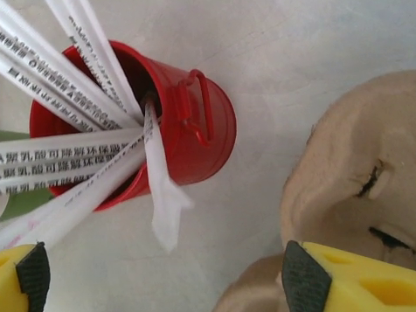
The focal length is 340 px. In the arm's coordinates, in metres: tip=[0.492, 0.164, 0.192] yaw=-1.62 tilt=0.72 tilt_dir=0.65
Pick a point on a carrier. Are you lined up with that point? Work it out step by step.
Carrier: pixel (369, 157)
Going straight down, the gripper lands at: (285, 194)
Offset right in the picture ≈ 0.052 m
Offset up in the picture ≈ 0.027 m
Picture right, in the arm's axes = (cos(yaw), sin(yaw)) = (cos(-1.62), sin(-1.62)) = (-0.049, -0.999)
Picture up, in the arm's axes = (-sin(yaw), cos(yaw)) = (0.999, -0.049)
Move = offset right × picture right + offset up × picture up = 0.052 × (-0.049, -0.999) + 0.027 × (0.999, -0.049) = (0.024, -0.053) m
New position = tip + move = (0.492, 0.164) + (0.024, -0.053) = (0.516, 0.111) m
Length of the move = √(0.024² + (-0.053)²) = 0.058 m
Lined up (within 0.02 m)? 0.058 ≥ 0.02, so no
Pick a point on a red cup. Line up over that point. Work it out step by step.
Red cup: pixel (203, 131)
Going straight down, the gripper lands at: (285, 194)
Offset right in the picture ≈ -0.029 m
Offset up in the picture ≈ 0.043 m
Picture right, in the arm's axes = (cos(yaw), sin(yaw)) = (cos(-1.62), sin(-1.62)) = (-0.049, -0.999)
Picture up, in the arm's axes = (-sin(yaw), cos(yaw)) = (0.999, -0.049)
Move = offset right × picture right + offset up × picture up = -0.029 × (-0.049, -0.999) + 0.043 × (0.999, -0.049) = (0.044, 0.027) m
New position = tip + move = (0.492, 0.164) + (0.044, 0.027) = (0.536, 0.191) m
Length of the move = √(0.044² + 0.027²) = 0.052 m
Lined up before the move (within 0.02 m)? 0.052 ≥ 0.02, so no
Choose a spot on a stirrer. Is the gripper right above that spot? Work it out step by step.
Stirrer: pixel (16, 159)
Going straight down, the gripper lands at: (285, 194)
Offset right in the picture ≈ -0.120 m
Offset up in the picture ≈ 0.028 m
Picture right, in the arm's axes = (cos(yaw), sin(yaw)) = (cos(-1.62), sin(-1.62)) = (-0.049, -0.999)
Picture up, in the arm's axes = (-sin(yaw), cos(yaw)) = (0.999, -0.049)
Move = offset right × picture right + offset up × picture up = -0.120 × (-0.049, -0.999) + 0.028 × (0.999, -0.049) = (0.034, 0.119) m
New position = tip + move = (0.492, 0.164) + (0.034, 0.119) = (0.526, 0.283) m
Length of the move = √(0.034² + 0.119²) = 0.124 m
Lined up (within 0.02 m)? 0.124 ≥ 0.02, so no
